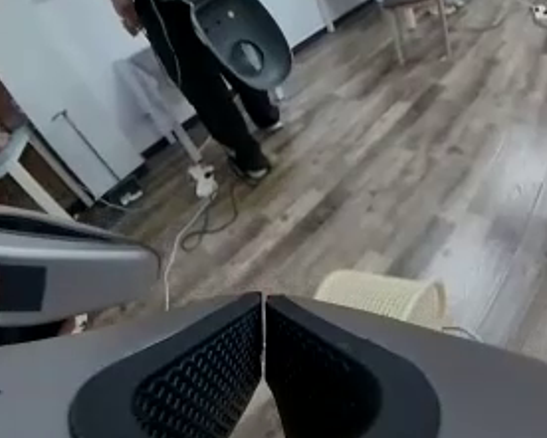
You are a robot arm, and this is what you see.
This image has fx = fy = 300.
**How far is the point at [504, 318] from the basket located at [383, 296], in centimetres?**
36.0

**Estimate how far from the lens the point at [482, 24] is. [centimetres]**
156.3

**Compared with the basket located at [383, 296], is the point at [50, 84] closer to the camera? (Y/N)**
N

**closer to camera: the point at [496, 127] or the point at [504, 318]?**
point at [504, 318]

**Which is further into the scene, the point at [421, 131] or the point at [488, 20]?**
point at [488, 20]

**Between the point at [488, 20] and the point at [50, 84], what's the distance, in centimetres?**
297.9

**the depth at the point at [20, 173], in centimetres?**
107.1

